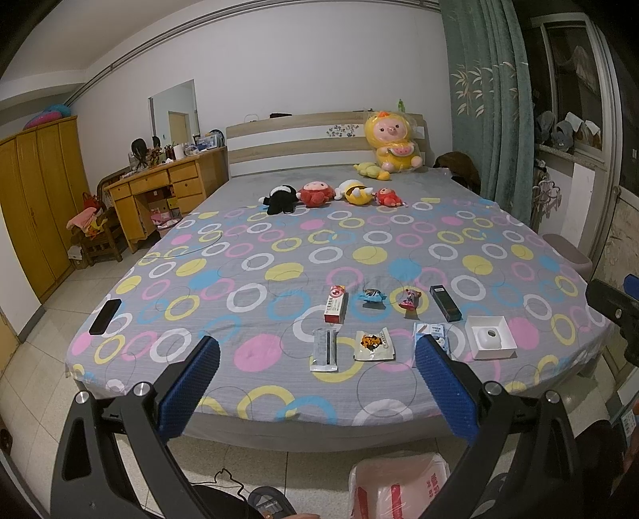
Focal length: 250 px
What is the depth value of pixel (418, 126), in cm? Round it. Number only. 177
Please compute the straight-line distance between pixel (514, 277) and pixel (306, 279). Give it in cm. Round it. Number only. 64
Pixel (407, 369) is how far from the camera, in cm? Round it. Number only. 40
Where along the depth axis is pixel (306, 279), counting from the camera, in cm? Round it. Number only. 67
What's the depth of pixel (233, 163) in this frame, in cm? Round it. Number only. 201
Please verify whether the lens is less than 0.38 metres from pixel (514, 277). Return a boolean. False
